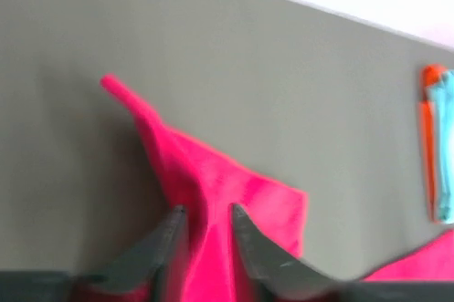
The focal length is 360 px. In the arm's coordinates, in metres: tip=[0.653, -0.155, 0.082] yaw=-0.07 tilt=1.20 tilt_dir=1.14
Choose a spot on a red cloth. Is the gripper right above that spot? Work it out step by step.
Red cloth: pixel (208, 294)
Spot straight below the gripper: (147, 216)
Gap right in the picture ≈ 0.042 m
Gap up in the picture ≈ -0.043 m
Picture right, in the arm's axes = (cos(yaw), sin(yaw)) = (cos(-0.07), sin(-0.07)) = (0.998, -0.070)
Picture up, in the arm's axes = (-sin(yaw), cos(yaw)) = (0.070, 0.998)
Move = gap right · picture right + gap up · picture up = 0.042 · (0.998, -0.070) + (-0.043) · (0.070, 0.998) = (0.039, -0.046) m
New position = tip + move = (0.653, -0.155) + (0.039, -0.046) = (0.692, -0.201) m
Distance to move = √(0.039² + (-0.046)²) = 0.060 m
Lined up (within 0.02 m)? 0.060 ≥ 0.02, so no
